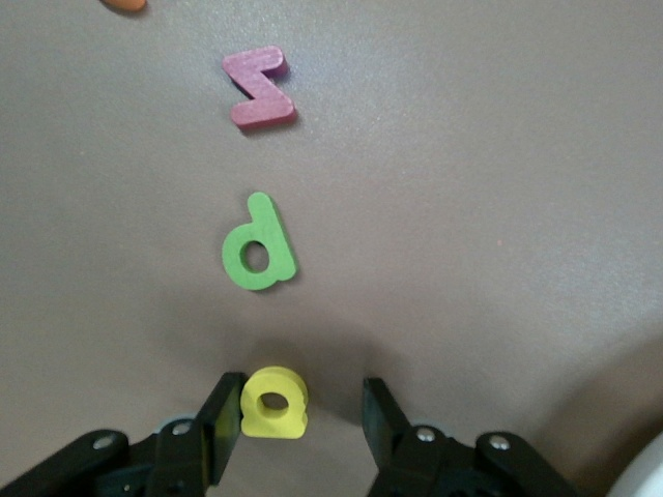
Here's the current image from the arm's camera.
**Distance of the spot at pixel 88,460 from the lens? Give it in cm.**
About 9.8 cm.

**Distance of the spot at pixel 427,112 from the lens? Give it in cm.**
About 14.2 cm.

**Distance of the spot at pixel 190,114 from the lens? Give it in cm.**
About 14.6 cm.

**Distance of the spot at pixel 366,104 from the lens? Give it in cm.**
About 14.3 cm.

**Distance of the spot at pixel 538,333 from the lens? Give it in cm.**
About 14.7 cm.

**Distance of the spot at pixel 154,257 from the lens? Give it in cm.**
About 15.2 cm.

